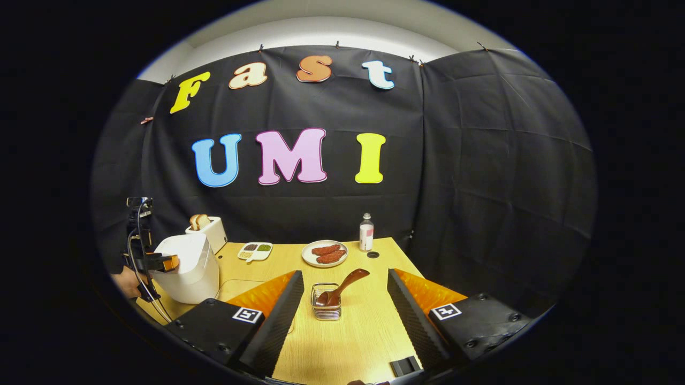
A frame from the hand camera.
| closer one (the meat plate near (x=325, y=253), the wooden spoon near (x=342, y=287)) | the wooden spoon |
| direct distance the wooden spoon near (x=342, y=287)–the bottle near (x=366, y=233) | 356 mm |
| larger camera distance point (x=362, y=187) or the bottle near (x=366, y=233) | point (x=362, y=187) |
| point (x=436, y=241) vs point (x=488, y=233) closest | point (x=488, y=233) |
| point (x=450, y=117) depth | 705 mm |
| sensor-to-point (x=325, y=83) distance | 739 mm |
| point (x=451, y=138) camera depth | 726 mm |
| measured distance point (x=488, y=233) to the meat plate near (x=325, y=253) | 760 mm |
